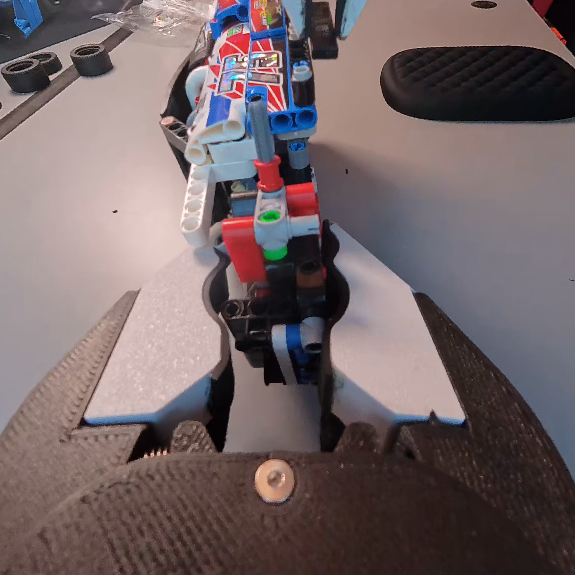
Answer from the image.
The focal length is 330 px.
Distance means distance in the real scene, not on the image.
Going straight from the point at (11,75) to the point at (524,138) covers 53.3 cm.
Compared with the point at (499,359), the point at (11,75) is farther from the lens by 16.4 cm.
The point at (356,40) and the point at (151,43) are 28.6 cm apart.
Between the point at (361,117) and the point at (151,43), the lens is nearest to the point at (361,117).
The distance from the camera to the point at (356,40) is 41.1 cm.
The point at (187,414) lies at roughly 6.9 cm from the camera.
The camera is separated from the point at (524,138) by 28.0 cm.
